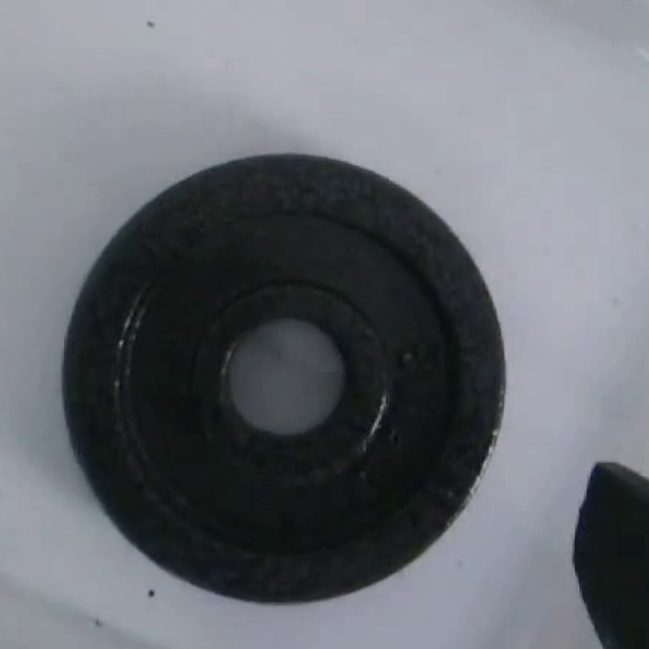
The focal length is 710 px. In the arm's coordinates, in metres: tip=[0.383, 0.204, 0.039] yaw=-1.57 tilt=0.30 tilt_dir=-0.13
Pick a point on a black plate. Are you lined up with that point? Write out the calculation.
Black plate: pixel (283, 375)
Spot straight below the gripper: (282, 457)
Offset right in the picture ≈ 0.001 m
Offset up in the picture ≈ 0.017 m
Picture right, in the arm's axes = (cos(yaw), sin(yaw)) = (cos(-1.57), sin(-1.57)) = (0.001, -1.000)
Picture up, in the arm's axes = (-sin(yaw), cos(yaw)) = (1.000, 0.001)
Move = offset right × picture right + offset up × picture up = 0.001 × (0.001, -1.000) + 0.017 × (1.000, 0.001) = (0.017, -0.001) m
Target = tip + move = (0.383, 0.204) + (0.017, -0.001) = (0.400, 0.203) m
Distance to move = √(0.017² + (-0.001)²) = 0.017 m
Lined up (within 0.02 m)? 0.017 < 0.02, so yes
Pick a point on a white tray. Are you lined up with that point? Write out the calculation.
White tray: pixel (6, 131)
Spot straight below the gripper: (282, 457)
Offset right in the picture ≈ -0.061 m
Offset up in the picture ≈ 0.069 m
Picture right, in the arm's axes = (cos(yaw), sin(yaw)) = (cos(-1.57), sin(-1.57)) = (0.001, -1.000)
Picture up, in the arm's axes = (-sin(yaw), cos(yaw)) = (1.000, 0.001)
Move = offset right × picture right + offset up × picture up = -0.061 × (0.001, -1.000) + 0.069 × (1.000, 0.001) = (0.069, 0.061) m
Target = tip + move = (0.383, 0.204) + (0.069, 0.061) = (0.452, 0.265) m
Distance to move = √(0.069² + 0.061²) = 0.092 m
Lined up (within 0.02 m)? 0.092 ≥ 0.02, so no
